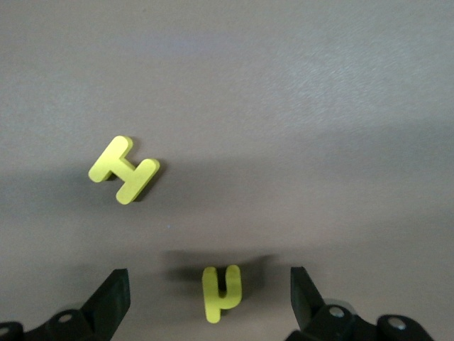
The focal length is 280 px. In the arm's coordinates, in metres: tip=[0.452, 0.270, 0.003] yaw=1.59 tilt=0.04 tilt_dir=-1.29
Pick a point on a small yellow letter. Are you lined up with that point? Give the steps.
Small yellow letter: at (213, 302)
Going straight down, the gripper lands at: (210, 269)
Offset right in the picture ≈ 0.002 m
Offset up in the picture ≈ -0.019 m
Picture right, in the arm's axes = (cos(yaw), sin(yaw)) = (cos(1.59), sin(1.59)) = (-0.019, 1.000)
Picture up, in the arm's axes = (-sin(yaw), cos(yaw)) = (-1.000, -0.019)
Move = offset right × picture right + offset up × picture up = 0.002 × (-0.019, 1.000) + (-0.019) × (-1.000, -0.019) = (0.019, 0.002) m
Target = tip + move = (0.452, 0.270) + (0.019, 0.002) = (0.471, 0.272) m
Length of the move = √(0.019² + 0.002²) = 0.019 m
Lined up (within 0.02 m)? 0.019 < 0.02, so yes
